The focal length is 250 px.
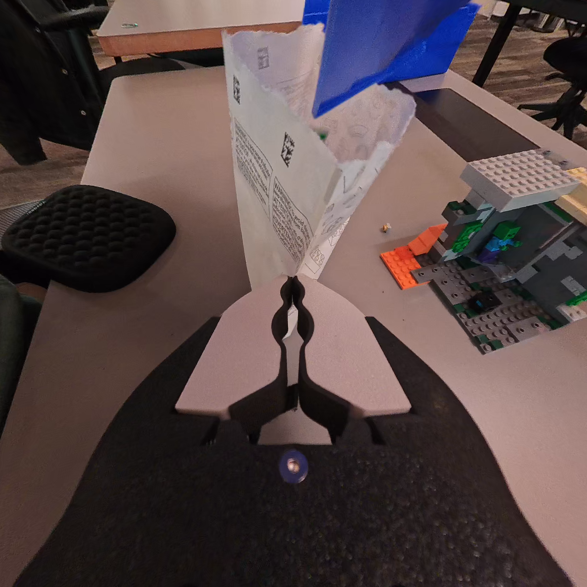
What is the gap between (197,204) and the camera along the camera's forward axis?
32.4 cm

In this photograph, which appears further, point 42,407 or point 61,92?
point 61,92

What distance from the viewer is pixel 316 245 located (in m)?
0.13

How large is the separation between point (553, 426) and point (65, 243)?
47.0 centimetres

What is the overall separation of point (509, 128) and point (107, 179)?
655mm

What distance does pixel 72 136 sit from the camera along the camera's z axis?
0.97 m

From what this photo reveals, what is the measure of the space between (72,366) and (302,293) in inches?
8.86

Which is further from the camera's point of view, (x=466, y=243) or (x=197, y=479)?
(x=466, y=243)

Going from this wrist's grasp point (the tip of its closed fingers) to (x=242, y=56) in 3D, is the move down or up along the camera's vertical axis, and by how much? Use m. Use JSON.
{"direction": "up", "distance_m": 0.097}

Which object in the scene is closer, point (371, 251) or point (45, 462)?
point (45, 462)

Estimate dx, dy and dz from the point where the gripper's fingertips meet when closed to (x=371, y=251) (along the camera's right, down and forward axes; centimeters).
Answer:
(8.8, -3.9, 13.4)

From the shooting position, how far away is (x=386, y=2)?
0.07 metres

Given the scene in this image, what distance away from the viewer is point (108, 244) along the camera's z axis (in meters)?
0.26

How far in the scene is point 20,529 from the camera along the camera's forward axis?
0.15m

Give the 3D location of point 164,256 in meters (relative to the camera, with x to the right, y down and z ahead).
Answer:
(-0.144, -0.042, 0.276)

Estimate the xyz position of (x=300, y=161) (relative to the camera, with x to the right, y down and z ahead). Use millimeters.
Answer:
(3, -51, 94)

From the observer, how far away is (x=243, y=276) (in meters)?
0.26

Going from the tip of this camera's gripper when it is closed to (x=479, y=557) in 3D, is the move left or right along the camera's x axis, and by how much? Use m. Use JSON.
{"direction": "right", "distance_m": 0.029}

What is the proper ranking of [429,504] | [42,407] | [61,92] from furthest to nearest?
[61,92]
[42,407]
[429,504]

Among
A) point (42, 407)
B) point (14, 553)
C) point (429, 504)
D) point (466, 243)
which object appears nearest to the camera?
point (429, 504)

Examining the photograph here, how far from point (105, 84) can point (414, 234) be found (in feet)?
4.76

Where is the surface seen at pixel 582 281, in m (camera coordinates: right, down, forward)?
(0.235, -0.010, 0.200)

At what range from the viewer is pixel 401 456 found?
0.168ft

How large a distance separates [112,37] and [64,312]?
2.124 ft

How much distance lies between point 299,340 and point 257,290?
121mm

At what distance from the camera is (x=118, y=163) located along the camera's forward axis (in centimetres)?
37.6

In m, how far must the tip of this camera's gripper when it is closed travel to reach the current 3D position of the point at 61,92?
1.33
